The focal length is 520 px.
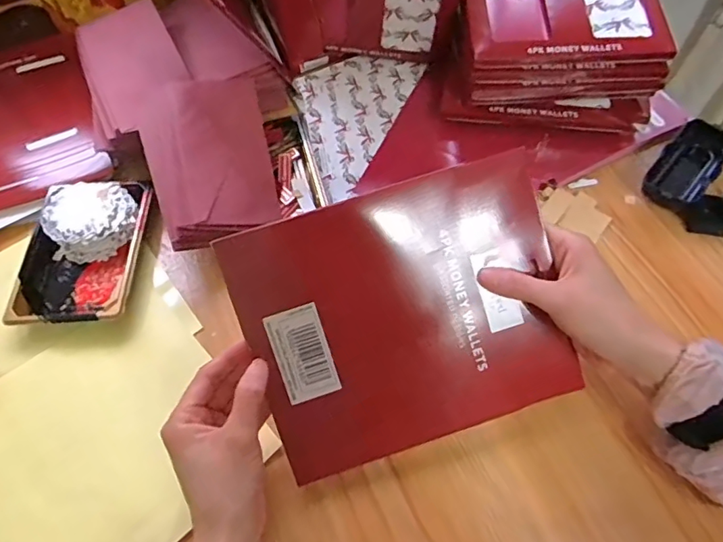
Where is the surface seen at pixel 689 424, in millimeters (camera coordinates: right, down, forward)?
(225, 105, 353)

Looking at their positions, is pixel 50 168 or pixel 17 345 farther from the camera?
pixel 50 168

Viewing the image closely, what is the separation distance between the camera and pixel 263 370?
0.373 meters

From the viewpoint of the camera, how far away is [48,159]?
0.582m

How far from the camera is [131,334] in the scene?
486 millimetres

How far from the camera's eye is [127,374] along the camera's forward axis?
1.529 ft

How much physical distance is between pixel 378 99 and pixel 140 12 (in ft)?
0.948

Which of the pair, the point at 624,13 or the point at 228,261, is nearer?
the point at 228,261

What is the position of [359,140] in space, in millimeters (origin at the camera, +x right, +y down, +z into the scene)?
(-2, -145, 573)

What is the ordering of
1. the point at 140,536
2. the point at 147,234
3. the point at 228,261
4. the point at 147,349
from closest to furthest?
the point at 228,261
the point at 140,536
the point at 147,349
the point at 147,234

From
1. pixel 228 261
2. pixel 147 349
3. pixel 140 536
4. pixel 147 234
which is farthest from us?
pixel 147 234

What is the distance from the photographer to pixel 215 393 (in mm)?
380

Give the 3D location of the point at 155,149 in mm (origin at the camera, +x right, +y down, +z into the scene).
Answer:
(-205, -121, 512)

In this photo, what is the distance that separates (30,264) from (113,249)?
0.082m

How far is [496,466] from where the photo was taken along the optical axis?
0.400 metres

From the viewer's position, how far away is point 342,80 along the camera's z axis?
24.76 inches

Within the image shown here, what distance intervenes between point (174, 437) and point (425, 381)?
0.607 ft

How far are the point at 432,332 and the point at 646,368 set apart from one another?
0.147m

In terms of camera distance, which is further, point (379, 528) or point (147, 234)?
point (147, 234)

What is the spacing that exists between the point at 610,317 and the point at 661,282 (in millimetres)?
163

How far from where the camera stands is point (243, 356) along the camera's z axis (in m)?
0.391

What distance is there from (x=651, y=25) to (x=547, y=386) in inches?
14.84

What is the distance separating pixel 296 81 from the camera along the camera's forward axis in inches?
24.86
